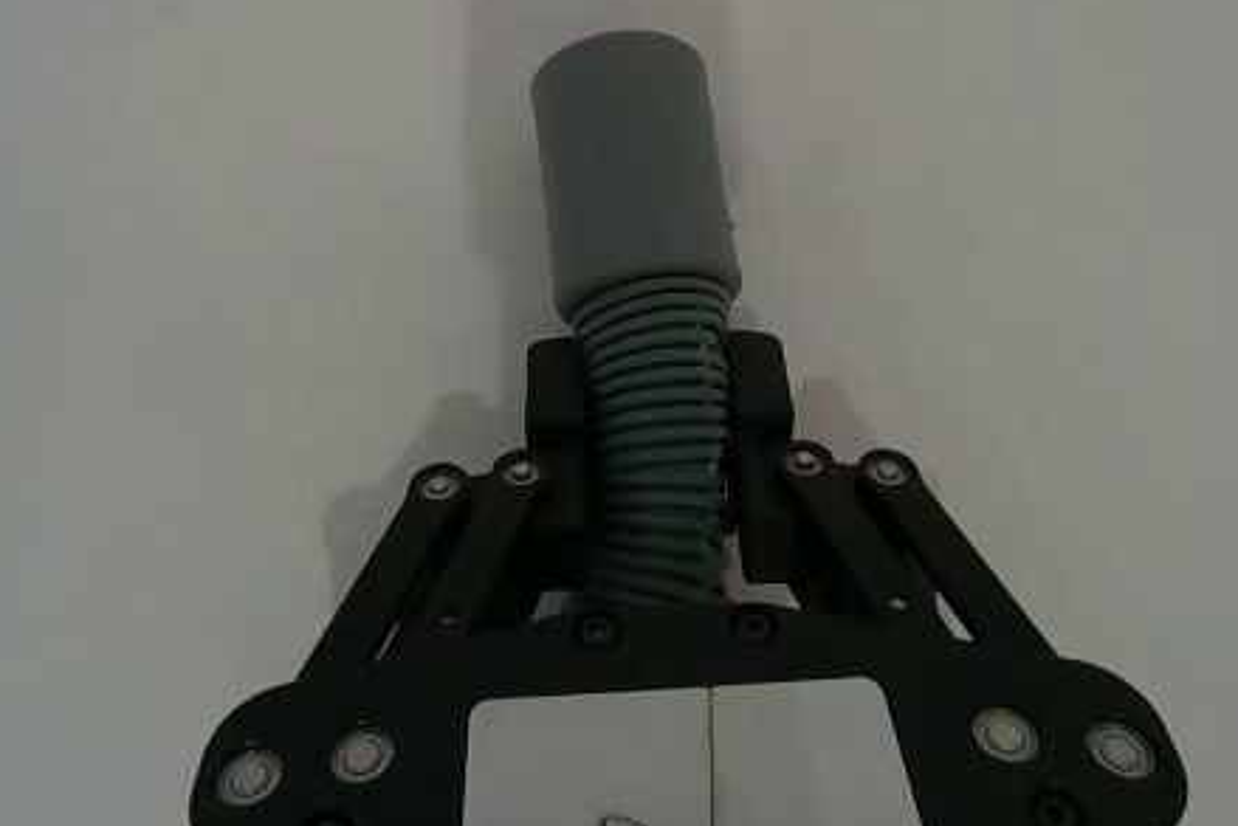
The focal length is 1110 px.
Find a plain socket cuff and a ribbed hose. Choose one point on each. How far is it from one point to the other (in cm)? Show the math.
Plain socket cuff: pixel (630, 170), depth ~ 17.5 cm
Ribbed hose: pixel (658, 421), depth ~ 16.4 cm
Gap in the image plane ~ 3.8 cm
Depth gap = 17.5 - 16.4 = 1.1 cm
Total distance = sqrt(gap in the image plane**2 + depth gap**2) = sqrt(3.8**2 + 1.1**2) = 4.0 cm
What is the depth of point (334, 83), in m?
0.219
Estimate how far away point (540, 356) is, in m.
0.173
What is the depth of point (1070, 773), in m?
0.101
